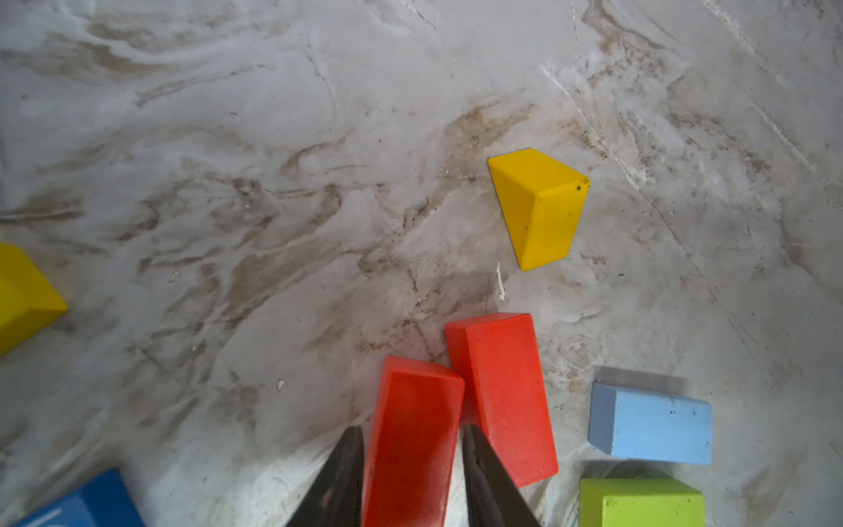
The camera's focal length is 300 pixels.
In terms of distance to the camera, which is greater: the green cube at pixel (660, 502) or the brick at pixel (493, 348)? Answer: The green cube.
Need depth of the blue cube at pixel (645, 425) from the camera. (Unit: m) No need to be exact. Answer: ~0.15 m.
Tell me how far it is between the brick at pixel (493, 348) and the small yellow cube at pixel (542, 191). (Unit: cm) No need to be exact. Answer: ~7 cm.
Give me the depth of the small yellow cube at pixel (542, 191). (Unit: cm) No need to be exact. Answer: ~13 cm.
